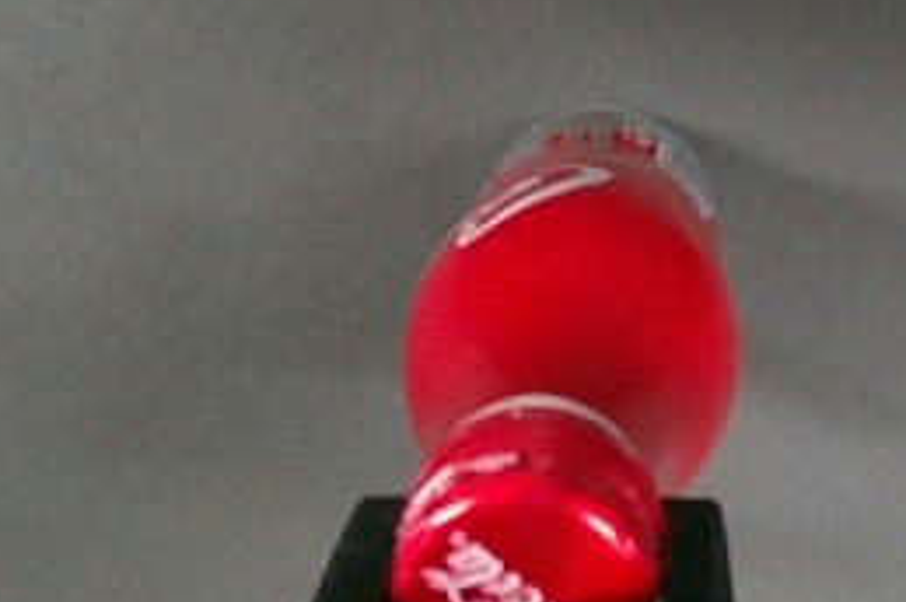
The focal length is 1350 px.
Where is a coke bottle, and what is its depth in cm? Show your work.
Location: (568, 355)
Edge pixels: (411, 405), (721, 424)
Apparent size = √((721 - 411)² + (424 - 405)²) = 311 px
True size ≈ 4.3 cm
Depth = focal length × true size / apparent size = 1350 × 4.3 / 311 = 18.7 cm
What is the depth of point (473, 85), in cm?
30.9
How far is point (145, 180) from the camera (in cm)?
31.3
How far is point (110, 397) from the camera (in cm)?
32.0
